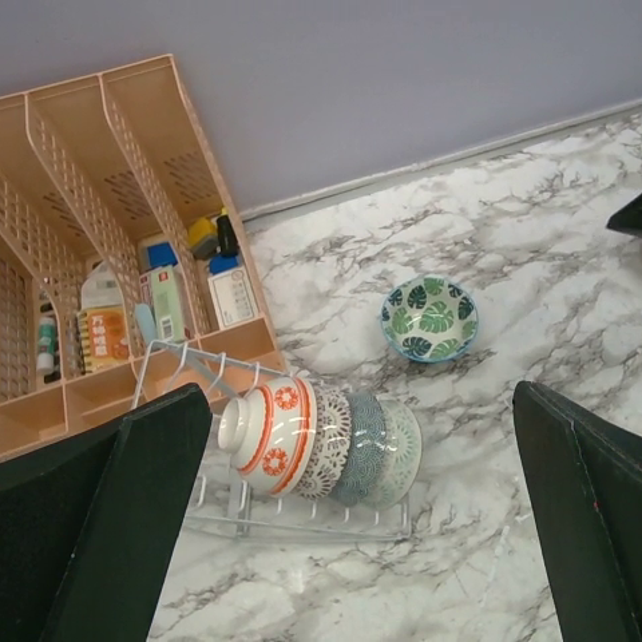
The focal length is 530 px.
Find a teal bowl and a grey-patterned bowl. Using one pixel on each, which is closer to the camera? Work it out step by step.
Teal bowl: at (430, 320), depth ≈ 70.7 cm
Grey-patterned bowl: at (364, 462), depth ≈ 48.1 cm
Depths: 48.1 < 70.7
Closer to the camera: grey-patterned bowl
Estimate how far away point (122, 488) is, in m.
0.10
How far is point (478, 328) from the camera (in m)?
0.65
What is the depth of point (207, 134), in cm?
69.7
